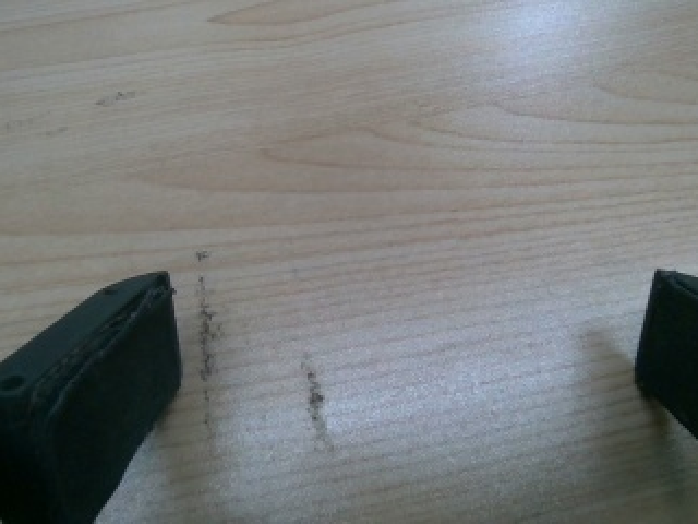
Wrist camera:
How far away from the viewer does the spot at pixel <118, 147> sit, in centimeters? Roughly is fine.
13 centimeters
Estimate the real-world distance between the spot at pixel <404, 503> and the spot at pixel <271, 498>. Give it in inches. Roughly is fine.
1 inch
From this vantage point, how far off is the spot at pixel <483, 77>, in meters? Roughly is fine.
0.14 meters
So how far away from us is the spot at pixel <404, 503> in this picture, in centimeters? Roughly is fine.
9 centimeters
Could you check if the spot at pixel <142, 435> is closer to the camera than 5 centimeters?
no
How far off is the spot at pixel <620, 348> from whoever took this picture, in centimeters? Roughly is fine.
10 centimeters
